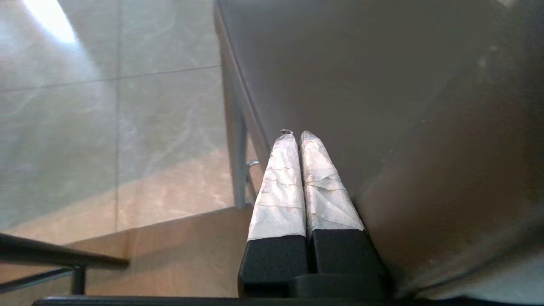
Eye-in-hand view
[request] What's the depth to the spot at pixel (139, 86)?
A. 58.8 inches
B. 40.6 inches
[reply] B
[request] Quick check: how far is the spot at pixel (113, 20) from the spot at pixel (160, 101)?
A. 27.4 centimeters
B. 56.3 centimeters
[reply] B
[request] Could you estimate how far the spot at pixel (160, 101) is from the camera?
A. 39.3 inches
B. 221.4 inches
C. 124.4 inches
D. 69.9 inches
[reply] A
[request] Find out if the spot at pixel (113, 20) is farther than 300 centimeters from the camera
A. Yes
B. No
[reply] B
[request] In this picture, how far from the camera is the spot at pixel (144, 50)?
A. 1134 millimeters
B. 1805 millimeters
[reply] A
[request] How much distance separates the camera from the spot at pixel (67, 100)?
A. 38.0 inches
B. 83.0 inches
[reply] A
